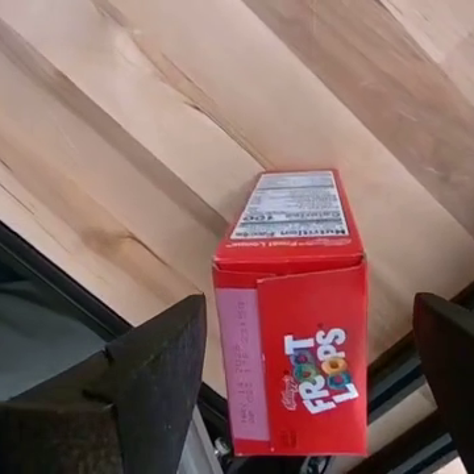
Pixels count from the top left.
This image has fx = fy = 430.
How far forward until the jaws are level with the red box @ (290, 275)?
0.014 m

